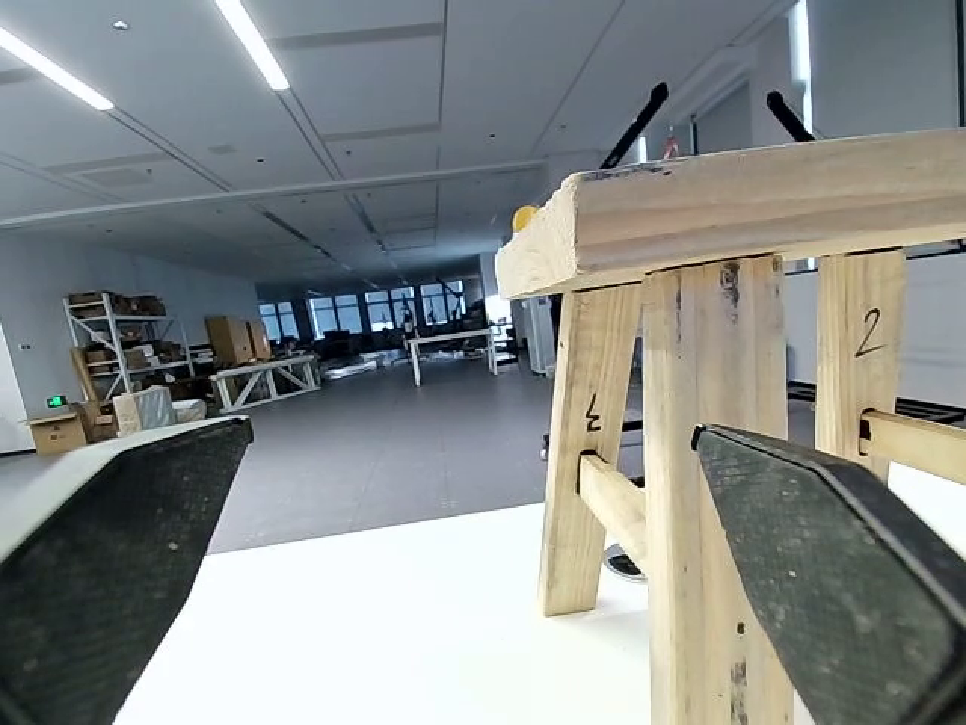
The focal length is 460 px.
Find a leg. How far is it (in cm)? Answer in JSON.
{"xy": [601, 317], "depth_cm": 22.8}
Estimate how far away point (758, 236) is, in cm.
12.0
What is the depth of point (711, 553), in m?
0.12
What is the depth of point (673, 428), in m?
0.13
